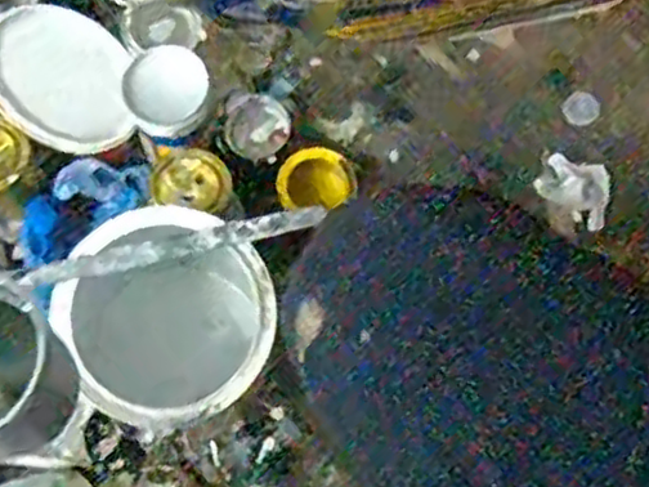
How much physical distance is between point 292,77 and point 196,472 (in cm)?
40.7

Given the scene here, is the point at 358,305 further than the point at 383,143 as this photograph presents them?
No

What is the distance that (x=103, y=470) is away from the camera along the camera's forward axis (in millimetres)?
786

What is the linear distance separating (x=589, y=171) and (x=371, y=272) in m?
0.326

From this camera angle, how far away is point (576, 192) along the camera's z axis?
85.7 cm

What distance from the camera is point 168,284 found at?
2.745 ft

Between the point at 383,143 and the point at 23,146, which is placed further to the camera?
the point at 383,143

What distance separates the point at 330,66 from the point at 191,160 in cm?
21.7

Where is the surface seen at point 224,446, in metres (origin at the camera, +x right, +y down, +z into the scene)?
(-0.095, 0.193, 0.809)

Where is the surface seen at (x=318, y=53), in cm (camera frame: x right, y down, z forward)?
(-0.6, -19.5, 88.9)

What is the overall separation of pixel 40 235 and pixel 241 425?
0.260 meters

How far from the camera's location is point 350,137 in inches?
35.71

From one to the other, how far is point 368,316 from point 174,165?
0.763 ft

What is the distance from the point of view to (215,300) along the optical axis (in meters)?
0.846

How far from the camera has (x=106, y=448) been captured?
78.6 cm

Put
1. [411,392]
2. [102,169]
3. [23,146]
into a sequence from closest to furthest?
[411,392] → [23,146] → [102,169]

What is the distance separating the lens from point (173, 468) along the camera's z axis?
79.5cm

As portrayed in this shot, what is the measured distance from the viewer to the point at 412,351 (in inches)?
24.00

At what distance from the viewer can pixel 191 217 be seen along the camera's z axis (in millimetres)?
652

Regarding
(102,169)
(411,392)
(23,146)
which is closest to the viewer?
(411,392)

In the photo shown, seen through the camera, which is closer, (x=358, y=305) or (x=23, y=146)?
(x=358, y=305)

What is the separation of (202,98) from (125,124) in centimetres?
8.0

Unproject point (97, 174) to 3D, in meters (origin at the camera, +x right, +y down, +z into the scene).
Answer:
(-0.220, -0.067, 0.822)
